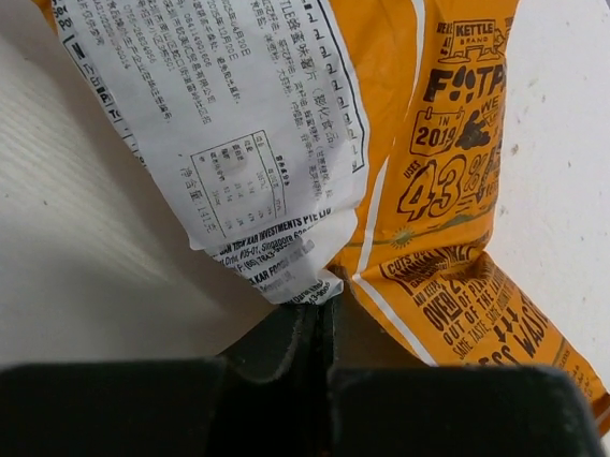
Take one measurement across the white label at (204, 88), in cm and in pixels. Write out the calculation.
True size ≈ 4.8 cm
Endpoints: (124, 118), (340, 40)
Apparent size = √((340 − 124)² + (118 − 40)²) = 230 px
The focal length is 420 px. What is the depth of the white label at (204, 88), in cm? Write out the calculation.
Depth = focal length × true size / apparent size = 420 × 4.8 / 230 = 8.8 cm
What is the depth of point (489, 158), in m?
0.146
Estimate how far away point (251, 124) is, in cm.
8.9
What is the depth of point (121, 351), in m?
0.129
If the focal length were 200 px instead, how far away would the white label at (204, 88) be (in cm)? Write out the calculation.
Depth = focal length × true size / apparent size = 200 × 4.8 / 230 = 4.2 cm
